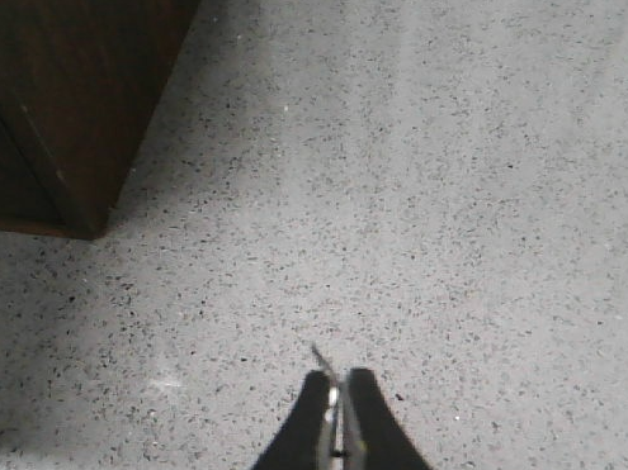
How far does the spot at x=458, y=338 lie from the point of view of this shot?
approximately 28.7cm
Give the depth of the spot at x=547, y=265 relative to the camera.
approximately 30.8cm
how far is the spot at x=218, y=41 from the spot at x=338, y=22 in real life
approximately 8.0cm
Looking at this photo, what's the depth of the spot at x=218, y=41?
approximately 41.0cm
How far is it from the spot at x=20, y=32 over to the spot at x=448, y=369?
approximately 21.9cm
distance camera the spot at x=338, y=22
approximately 42.1cm
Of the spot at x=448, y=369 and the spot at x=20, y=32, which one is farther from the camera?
the spot at x=448, y=369
